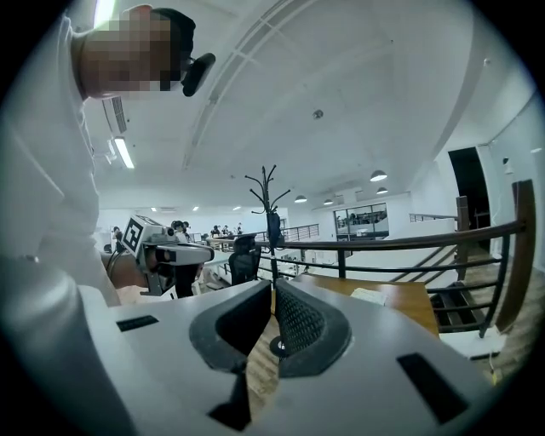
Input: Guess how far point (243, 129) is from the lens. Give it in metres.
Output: approximately 2.77 meters
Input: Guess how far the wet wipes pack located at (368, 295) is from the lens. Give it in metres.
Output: approximately 0.55 meters
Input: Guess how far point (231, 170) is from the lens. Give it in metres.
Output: approximately 4.43 meters
